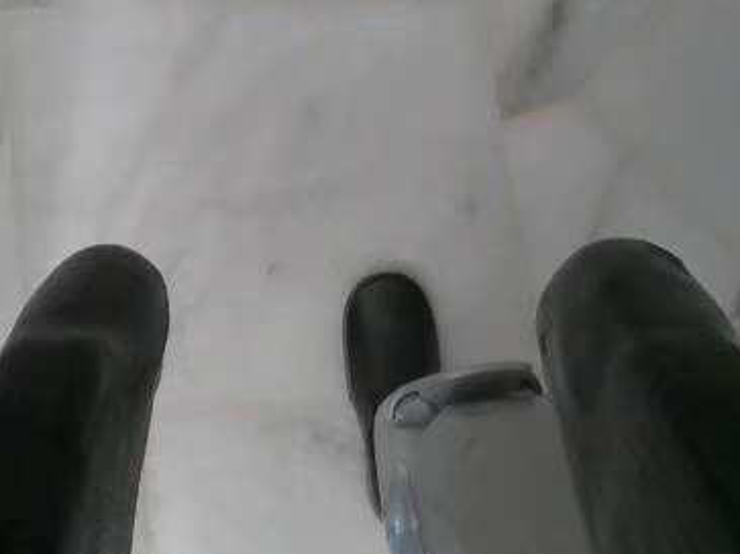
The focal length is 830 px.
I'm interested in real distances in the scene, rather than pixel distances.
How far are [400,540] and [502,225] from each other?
0.33 metres

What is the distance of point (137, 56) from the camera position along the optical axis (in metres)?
0.60

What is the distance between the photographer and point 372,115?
2.004ft

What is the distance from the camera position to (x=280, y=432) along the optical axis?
63.0cm

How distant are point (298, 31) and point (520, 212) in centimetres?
21.1

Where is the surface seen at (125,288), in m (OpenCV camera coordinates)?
(-0.028, 0.001, 0.094)

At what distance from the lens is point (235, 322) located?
0.62 meters

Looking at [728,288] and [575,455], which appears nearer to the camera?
[575,455]

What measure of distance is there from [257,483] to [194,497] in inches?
1.96

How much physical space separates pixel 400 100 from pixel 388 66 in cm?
2.7

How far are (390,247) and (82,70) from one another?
0.869 ft

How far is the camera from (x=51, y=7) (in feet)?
1.94

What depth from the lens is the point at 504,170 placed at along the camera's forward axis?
2.031 feet

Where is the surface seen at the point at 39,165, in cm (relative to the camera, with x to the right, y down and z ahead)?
(-24.9, -8.4, 60.3)

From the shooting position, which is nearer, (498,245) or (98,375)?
(98,375)

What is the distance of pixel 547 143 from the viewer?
61.8 centimetres

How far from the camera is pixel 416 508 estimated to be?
29.3 centimetres

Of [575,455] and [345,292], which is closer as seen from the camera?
[575,455]

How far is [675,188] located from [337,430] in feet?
1.01

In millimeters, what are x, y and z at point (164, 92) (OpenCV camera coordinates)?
(-153, -137, 602)

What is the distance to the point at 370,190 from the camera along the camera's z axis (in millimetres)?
617
